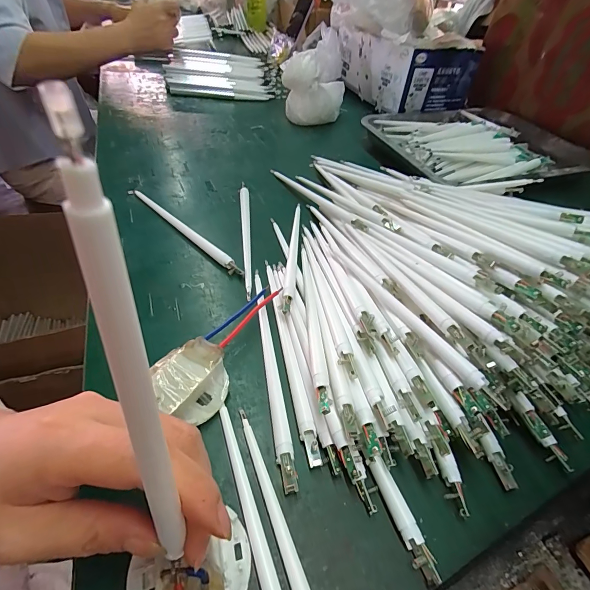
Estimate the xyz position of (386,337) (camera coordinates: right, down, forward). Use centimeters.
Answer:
(7.1, 3.2, 26.8)

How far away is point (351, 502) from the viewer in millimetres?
222

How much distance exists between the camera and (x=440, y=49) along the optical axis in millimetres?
616

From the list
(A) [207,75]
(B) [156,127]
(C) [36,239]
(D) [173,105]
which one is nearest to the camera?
(B) [156,127]

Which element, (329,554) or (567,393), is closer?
(329,554)

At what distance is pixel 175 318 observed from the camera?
1.014ft

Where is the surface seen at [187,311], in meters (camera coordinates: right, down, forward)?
(-0.097, 0.015, 0.314)

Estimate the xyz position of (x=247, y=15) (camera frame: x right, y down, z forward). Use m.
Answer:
(-0.162, -0.950, 1.189)

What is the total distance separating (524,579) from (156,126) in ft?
2.238

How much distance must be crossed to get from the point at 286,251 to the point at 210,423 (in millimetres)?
194

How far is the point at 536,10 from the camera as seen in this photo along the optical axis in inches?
23.86

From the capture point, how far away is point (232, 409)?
25.5cm

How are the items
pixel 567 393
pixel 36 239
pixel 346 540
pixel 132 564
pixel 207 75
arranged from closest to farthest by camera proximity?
pixel 132 564 → pixel 346 540 → pixel 567 393 → pixel 207 75 → pixel 36 239

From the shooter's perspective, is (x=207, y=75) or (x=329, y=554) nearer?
(x=329, y=554)

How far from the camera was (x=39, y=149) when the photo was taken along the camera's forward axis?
3.160ft

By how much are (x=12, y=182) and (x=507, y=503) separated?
3.930 ft

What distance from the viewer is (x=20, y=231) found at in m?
0.891

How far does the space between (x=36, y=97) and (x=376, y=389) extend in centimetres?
107.1

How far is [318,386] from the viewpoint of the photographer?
0.242 metres

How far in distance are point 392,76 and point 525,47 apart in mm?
242

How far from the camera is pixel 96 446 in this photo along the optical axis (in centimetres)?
13.3

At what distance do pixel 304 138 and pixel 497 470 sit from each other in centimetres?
56.2

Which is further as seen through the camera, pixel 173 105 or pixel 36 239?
pixel 36 239
